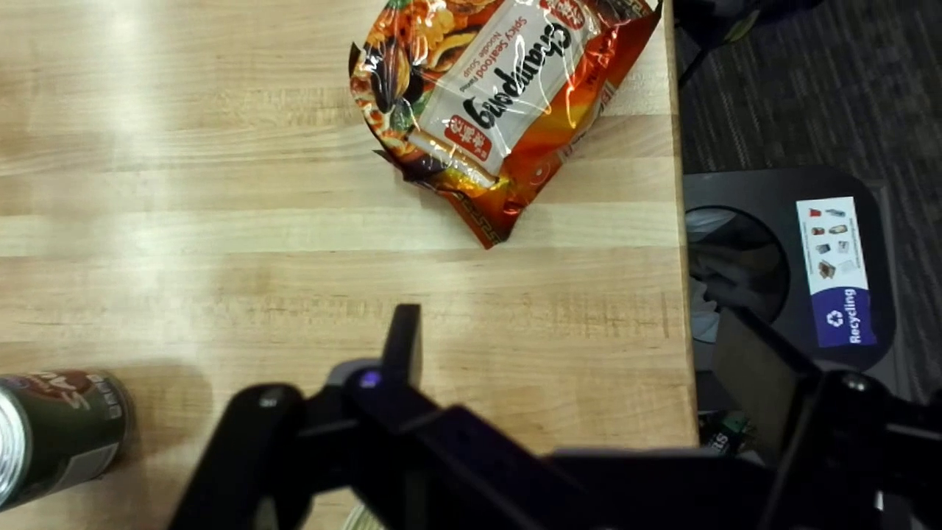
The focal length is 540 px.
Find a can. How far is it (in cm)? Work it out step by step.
Position in the image: (62, 426)
Edges: (66, 370), (66, 488)
Apparent span = 488 - 370 = 118 px
Physical span ≈ 6.1 cm
Depth = focal length · physical span / apparent span = 540 · 6.1 / 118 = 27.9 cm
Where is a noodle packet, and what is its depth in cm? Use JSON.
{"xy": [500, 88], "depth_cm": 28.8}
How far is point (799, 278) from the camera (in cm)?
76.2
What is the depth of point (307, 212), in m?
0.331
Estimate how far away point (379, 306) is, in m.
0.321
